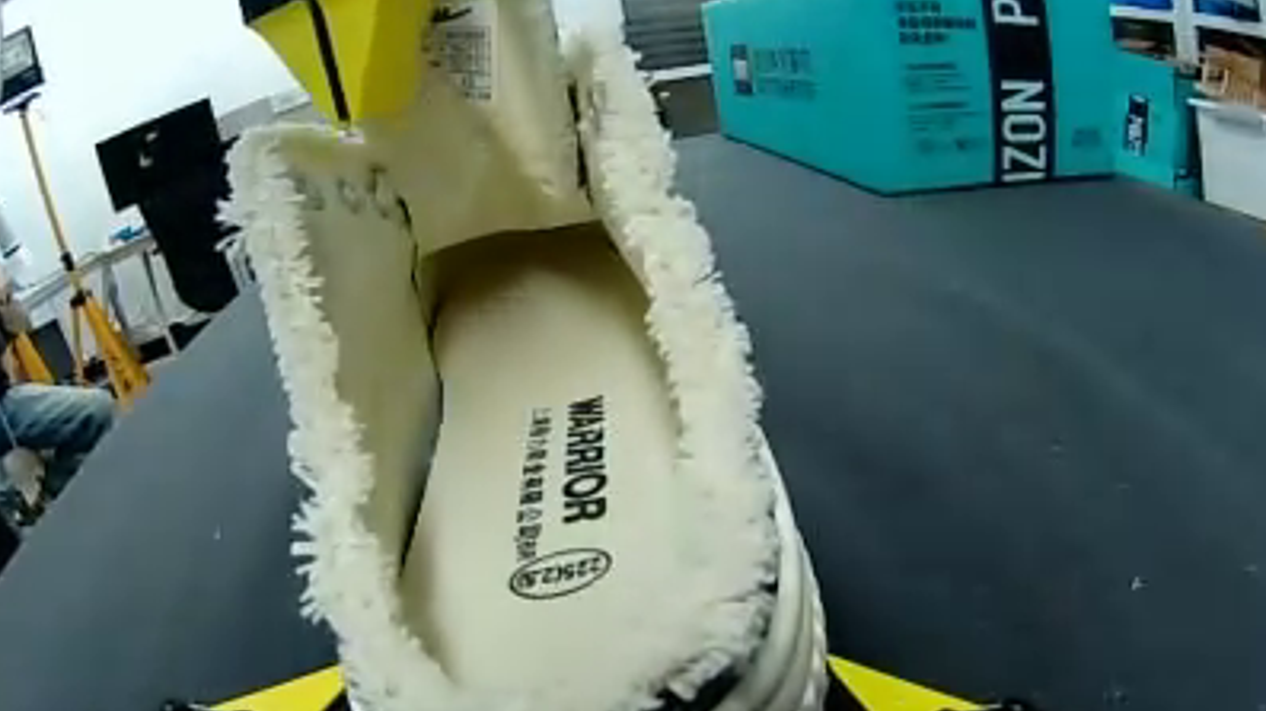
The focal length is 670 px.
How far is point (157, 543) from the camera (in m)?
0.184
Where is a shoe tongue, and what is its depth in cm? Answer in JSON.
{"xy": [483, 151], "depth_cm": 14.6}
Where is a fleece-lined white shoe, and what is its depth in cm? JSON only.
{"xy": [559, 572], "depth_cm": 9.2}
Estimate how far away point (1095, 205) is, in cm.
31.5
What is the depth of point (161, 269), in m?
3.090
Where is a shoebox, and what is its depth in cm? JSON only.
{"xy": [900, 78], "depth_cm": 32.8}
